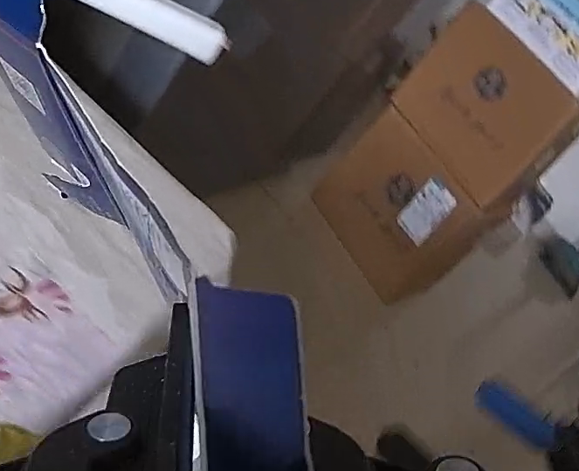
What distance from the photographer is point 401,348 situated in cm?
111.2

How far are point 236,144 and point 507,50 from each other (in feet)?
1.91

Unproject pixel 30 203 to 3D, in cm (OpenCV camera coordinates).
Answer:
(-17.4, -2.0, 33.2)

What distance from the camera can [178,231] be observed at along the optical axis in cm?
41.1

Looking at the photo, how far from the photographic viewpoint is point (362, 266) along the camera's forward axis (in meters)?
1.21

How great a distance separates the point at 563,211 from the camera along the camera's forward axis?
7.912ft

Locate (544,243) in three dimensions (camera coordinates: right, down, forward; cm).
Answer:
(123.4, 5.8, 238.8)

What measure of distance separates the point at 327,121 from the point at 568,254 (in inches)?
67.80

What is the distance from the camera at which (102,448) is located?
75 mm

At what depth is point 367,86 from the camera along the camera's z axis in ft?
3.93

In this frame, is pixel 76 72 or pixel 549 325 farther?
pixel 549 325

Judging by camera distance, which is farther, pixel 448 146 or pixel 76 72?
pixel 448 146

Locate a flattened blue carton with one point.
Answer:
(44,66)

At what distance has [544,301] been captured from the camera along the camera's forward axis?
2.02 meters

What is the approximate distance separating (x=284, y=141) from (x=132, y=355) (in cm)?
79.4

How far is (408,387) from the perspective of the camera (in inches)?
40.80

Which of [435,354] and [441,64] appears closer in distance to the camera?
[441,64]

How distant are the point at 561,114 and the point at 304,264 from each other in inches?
23.25
